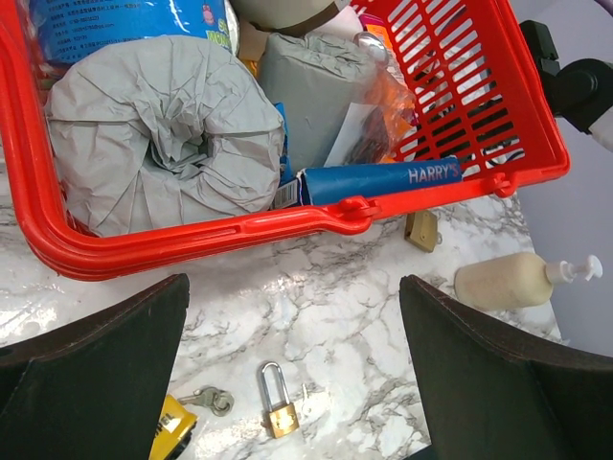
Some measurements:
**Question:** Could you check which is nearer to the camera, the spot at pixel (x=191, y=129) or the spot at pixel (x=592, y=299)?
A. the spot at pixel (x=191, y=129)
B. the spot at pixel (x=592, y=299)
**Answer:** A. the spot at pixel (x=191, y=129)

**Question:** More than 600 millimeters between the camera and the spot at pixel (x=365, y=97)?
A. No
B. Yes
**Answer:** A. No

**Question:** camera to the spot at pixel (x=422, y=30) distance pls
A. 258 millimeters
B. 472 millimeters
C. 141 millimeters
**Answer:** B. 472 millimeters

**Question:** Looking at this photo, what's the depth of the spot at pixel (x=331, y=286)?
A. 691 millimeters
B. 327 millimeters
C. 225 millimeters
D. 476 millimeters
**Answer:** D. 476 millimeters

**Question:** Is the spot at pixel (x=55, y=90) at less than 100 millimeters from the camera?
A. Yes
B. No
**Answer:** B. No

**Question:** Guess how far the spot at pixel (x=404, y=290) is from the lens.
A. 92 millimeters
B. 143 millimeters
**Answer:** B. 143 millimeters

